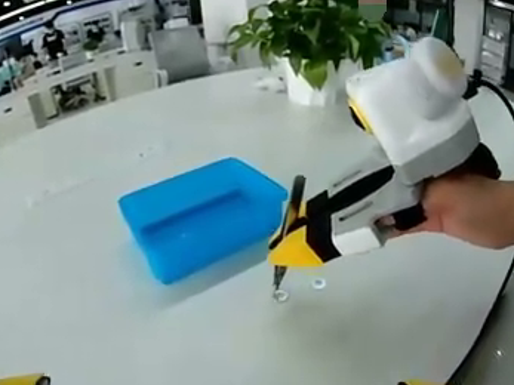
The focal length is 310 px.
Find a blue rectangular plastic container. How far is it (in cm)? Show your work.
Position in the image: (197, 216)
Edges: (139, 243), (271, 180)
Size in pixels = sqrt((271 - 139)^2 + (243 - 180)^2) = 146 px
Physical size: about 17.9 cm
Depth = focal length * physical size / size in pixels = 310 * 17.9 / 146 = 38.0 cm
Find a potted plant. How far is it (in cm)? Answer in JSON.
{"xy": [316, 30], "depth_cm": 53.0}
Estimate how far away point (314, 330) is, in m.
0.259
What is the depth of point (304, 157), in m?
0.514
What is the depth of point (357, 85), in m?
0.160
